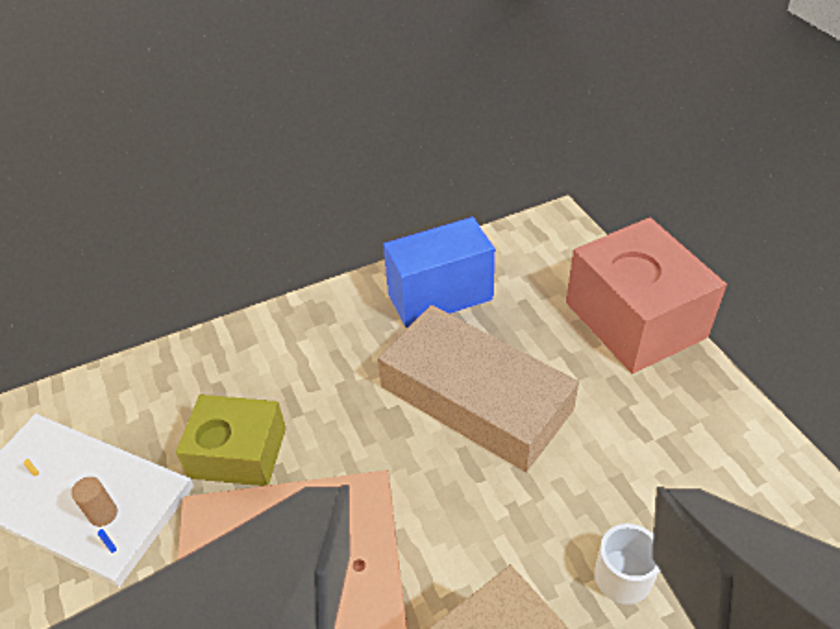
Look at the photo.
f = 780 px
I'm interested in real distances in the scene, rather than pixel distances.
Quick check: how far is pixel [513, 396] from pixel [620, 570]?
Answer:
14 cm
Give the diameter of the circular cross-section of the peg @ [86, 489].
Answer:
2 cm
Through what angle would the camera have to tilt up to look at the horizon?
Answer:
47°
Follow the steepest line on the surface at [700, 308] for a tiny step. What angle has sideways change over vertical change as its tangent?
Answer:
1°
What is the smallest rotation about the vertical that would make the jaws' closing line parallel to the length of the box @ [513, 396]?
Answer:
36°
